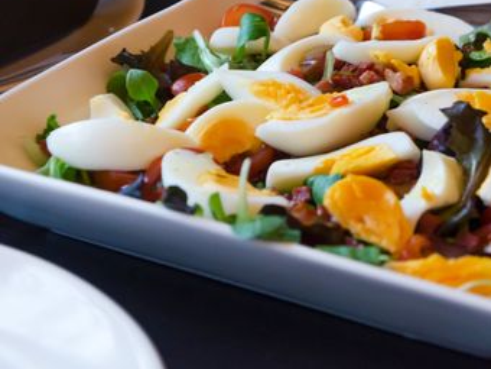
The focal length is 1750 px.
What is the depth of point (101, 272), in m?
0.622
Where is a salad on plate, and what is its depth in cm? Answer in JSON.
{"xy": [403, 138], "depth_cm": 64.1}
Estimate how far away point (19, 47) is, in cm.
76.3
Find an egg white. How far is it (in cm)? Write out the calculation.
Location: (309, 164)
Endpoints: (266, 178), (412, 141)
Apparent size = √((412 − 266)² + (178 − 141)²) = 151 px
True size ≈ 5.5 cm
Distance from the camera = focal length × true size ÷ apparent size = 1750 × 5.5 ÷ 151 = 63.7 cm
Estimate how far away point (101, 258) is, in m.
0.630
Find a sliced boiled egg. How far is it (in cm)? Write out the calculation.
Location: (345, 161)
Endpoints: (266, 180), (415, 145)
Apparent size = √((415 − 266)² + (180 − 145)²) = 153 px
True size ≈ 5.6 cm
Distance from the camera = focal length × true size ÷ apparent size = 1750 × 5.6 ÷ 153 = 64.1 cm
